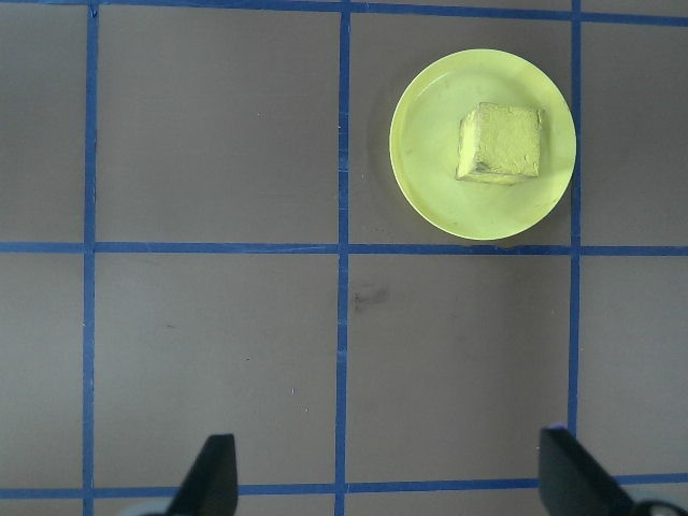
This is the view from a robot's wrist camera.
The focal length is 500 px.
In terms of distance to the camera, which is greater: point <585, 178> or the yellow block @ <501, 144>?
[a] the yellow block @ <501, 144> [b] point <585, 178>
Answer: [b]
Could you work out the distance between point <76, 332> and the yellow block @ <501, 144>?
[a] 66.9 cm [b] 43.1 cm
Answer: [b]
What depth does the camera see point <301, 217> at?
[a] 48.8 cm [b] 10.5 cm [c] 4.9 cm [d] 22.7 cm
Answer: [a]
i need the depth for point <298, 483>
[a] 20.3 cm [b] 49.2 cm [c] 31.6 cm
Answer: [b]
Say which is nearer to the lens: point <217, 460> or point <76, 332>.
[a] point <76, 332> [b] point <217, 460>
Answer: [b]
How much is the distance from point <585, 178> to point <255, 88>?
[a] 34.3 cm [b] 18.7 cm
Answer: [a]
